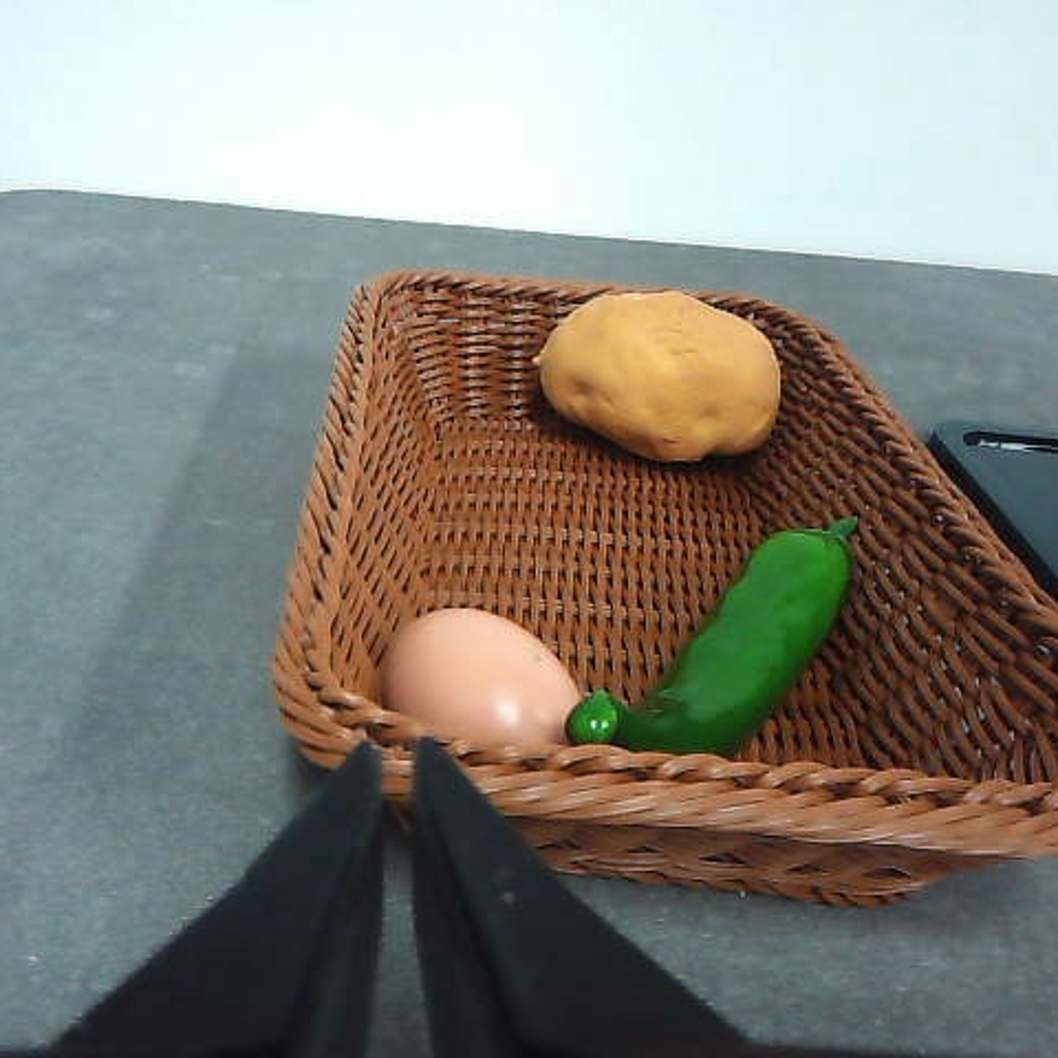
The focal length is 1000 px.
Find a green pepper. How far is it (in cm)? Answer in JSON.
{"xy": [746, 655], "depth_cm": 27.9}
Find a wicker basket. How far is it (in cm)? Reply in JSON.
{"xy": [516, 490], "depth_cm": 39.7}
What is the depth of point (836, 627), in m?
0.32
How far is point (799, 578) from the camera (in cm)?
30.1
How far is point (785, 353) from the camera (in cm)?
42.2
